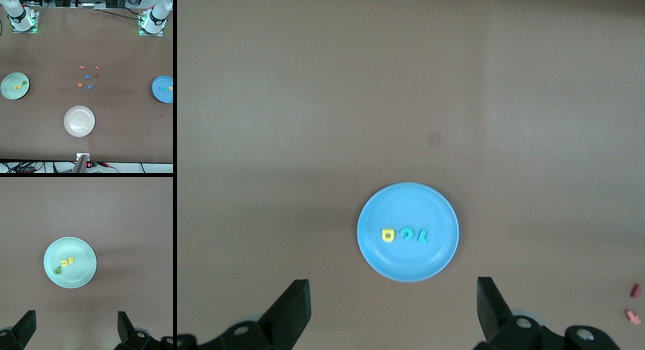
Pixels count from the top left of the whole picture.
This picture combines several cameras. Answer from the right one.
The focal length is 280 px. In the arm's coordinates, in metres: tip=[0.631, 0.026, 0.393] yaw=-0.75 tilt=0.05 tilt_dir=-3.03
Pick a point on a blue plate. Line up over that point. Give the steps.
Blue plate: at (409, 263)
Spot straight below the gripper: (414, 185)
Gap right in the picture: about -0.014 m
Gap up in the picture: about -0.163 m
Picture right, in the arm's axes = (cos(yaw), sin(yaw)) = (cos(-0.75), sin(-0.75)) = (0.732, -0.682)
Picture up, in the arm's axes = (-sin(yaw), cos(yaw)) = (0.682, 0.732)
Move = gap right * picture right + gap up * picture up = -0.014 * (0.732, -0.682) + (-0.163) * (0.682, 0.732) = (-0.121, -0.110) m
New position = tip + move = (0.631, 0.026) + (-0.121, -0.110) = (0.510, -0.084) m
Distance to move = sqrt((-0.121)^2 + (-0.110)^2) = 0.164 m
Lined up already (within 0.02 m)? 0.164 >= 0.02, so no
